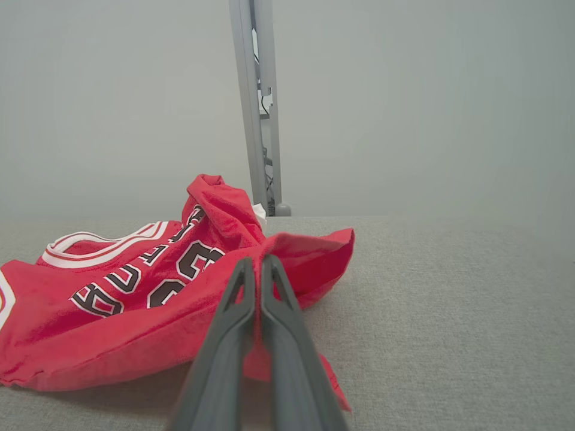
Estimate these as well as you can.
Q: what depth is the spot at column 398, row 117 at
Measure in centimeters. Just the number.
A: 62.2
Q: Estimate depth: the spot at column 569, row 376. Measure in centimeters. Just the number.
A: 20.4
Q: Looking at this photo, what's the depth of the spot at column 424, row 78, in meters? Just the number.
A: 0.588
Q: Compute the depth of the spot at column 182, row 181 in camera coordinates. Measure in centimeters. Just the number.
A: 69.3
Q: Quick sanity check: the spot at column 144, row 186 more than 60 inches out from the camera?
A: No
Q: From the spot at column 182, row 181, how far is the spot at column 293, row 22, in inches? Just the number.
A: 15.5
